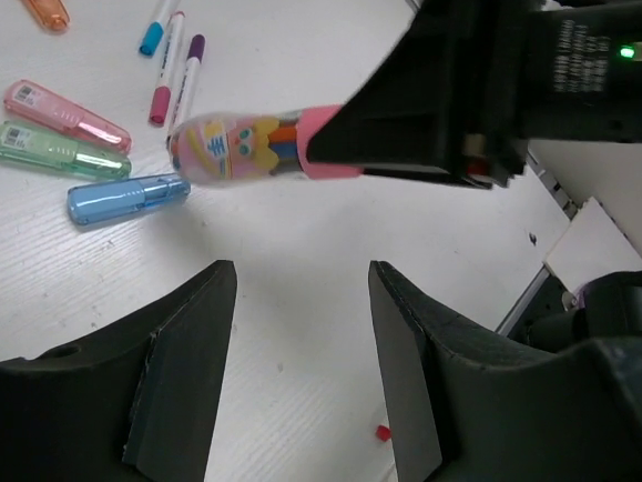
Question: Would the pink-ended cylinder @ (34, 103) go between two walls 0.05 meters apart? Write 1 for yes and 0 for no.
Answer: 1

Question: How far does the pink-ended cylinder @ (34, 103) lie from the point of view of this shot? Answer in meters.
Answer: 0.301

